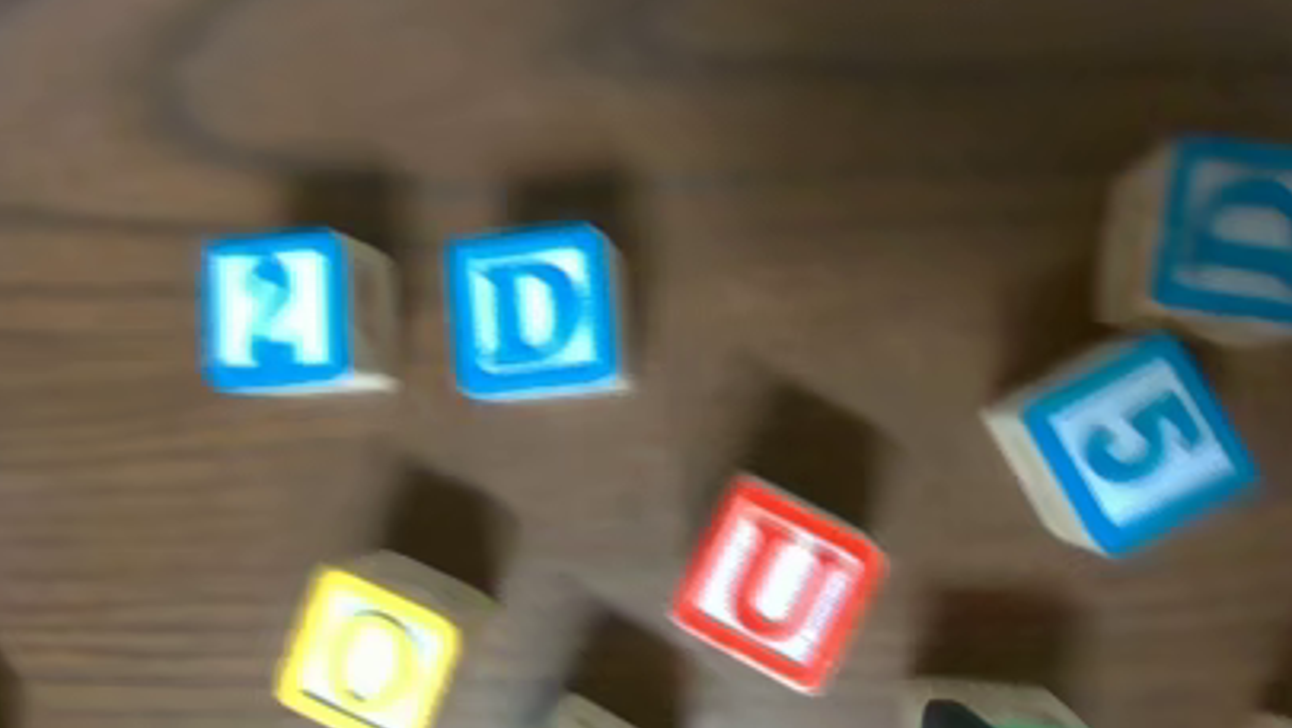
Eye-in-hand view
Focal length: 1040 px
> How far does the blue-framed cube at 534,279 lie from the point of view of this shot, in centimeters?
19.7 cm.
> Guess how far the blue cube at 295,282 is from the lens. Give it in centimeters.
20.3 cm.
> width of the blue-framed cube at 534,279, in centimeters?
3.3 cm.
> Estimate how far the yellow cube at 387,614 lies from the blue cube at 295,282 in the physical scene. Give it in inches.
2.7 in.
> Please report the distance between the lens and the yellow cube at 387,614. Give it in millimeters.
201 mm.
